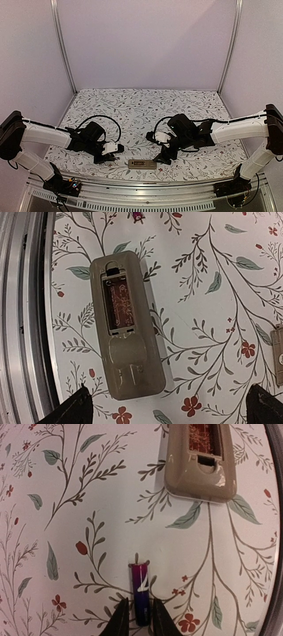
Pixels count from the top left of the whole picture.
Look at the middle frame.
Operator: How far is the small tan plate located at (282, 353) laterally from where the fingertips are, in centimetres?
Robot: Right by 11.3 centimetres
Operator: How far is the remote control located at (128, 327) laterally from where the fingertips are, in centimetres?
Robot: Left by 3.2 centimetres
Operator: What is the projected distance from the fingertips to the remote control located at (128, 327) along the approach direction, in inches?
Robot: About 2.7 inches
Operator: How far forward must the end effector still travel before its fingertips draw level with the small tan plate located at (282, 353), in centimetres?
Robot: About 6.3 centimetres
